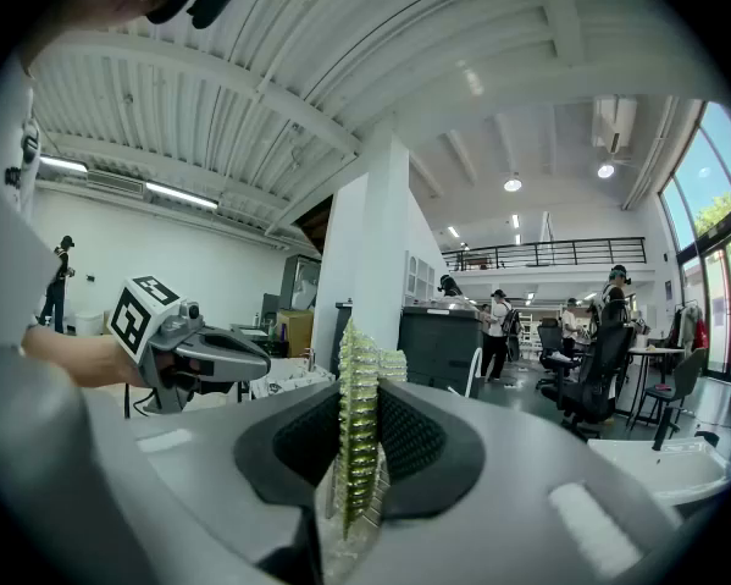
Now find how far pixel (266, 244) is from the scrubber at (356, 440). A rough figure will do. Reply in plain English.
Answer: ~4.4 m
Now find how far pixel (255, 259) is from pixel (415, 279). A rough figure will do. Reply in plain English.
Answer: ~3.3 m
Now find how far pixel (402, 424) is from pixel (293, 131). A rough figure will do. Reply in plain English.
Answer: ~2.1 m
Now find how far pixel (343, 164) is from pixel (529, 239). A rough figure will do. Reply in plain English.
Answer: ~5.7 m
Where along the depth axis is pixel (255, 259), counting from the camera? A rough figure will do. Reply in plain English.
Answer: 3.6 m, roughly.
